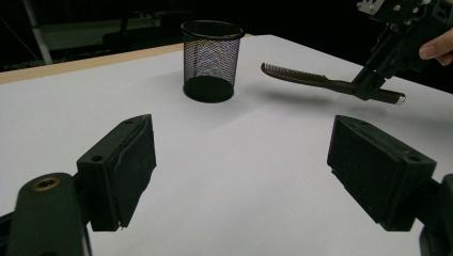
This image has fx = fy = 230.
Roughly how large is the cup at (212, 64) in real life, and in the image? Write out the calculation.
Actual size: about 12.7 cm
Edges: (212, 20), (212, 102)
Size in the image = 102 - 20 = 82 px
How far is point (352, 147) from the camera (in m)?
0.089
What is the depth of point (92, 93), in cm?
34.0
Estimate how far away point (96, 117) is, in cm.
29.5
